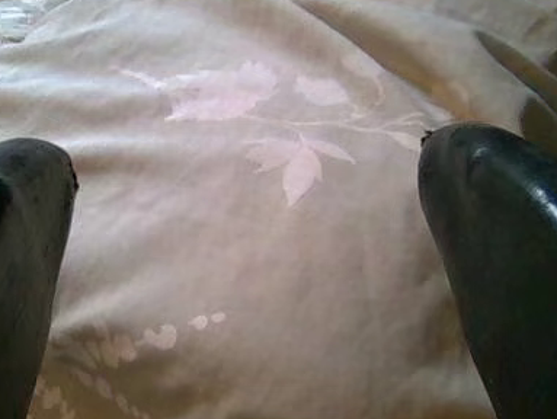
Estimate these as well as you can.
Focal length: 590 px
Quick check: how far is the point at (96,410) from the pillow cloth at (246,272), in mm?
86
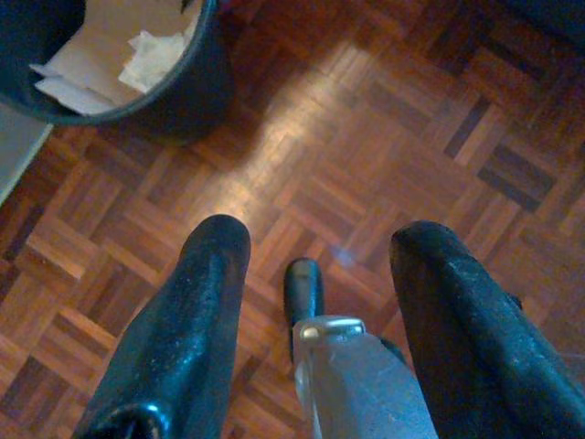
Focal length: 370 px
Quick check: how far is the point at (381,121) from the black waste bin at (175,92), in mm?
385
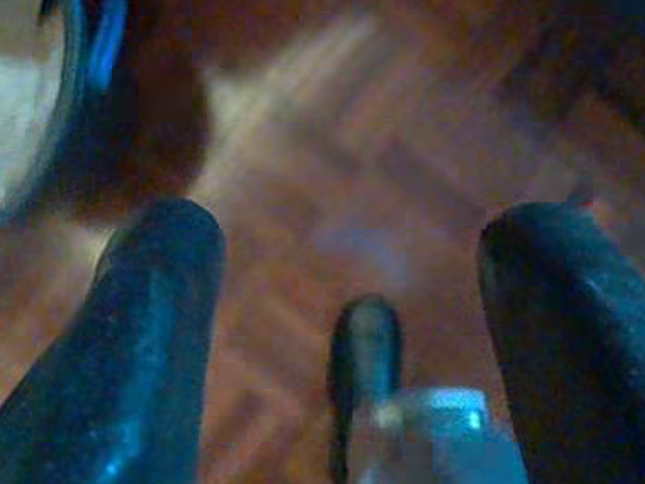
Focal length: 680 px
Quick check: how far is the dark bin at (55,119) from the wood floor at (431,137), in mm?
386
